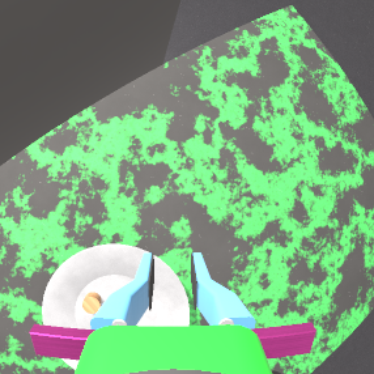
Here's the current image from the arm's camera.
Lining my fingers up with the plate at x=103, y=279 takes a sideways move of 0.083 m left.
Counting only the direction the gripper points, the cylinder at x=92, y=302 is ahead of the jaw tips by 0.152 m.
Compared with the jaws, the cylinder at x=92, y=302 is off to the left.
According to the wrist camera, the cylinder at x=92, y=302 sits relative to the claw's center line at 0.125 m down.
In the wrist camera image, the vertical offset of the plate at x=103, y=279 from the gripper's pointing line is 0.111 m down.
